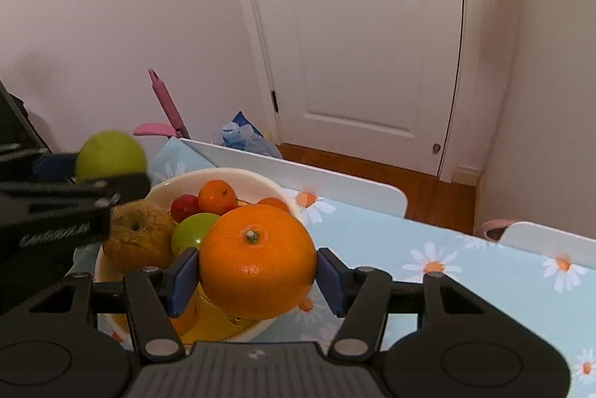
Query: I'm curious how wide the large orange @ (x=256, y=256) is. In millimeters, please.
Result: 48
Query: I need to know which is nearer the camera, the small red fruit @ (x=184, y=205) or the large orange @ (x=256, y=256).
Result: large orange
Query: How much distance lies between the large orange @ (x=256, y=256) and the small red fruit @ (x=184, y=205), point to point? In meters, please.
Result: 0.213
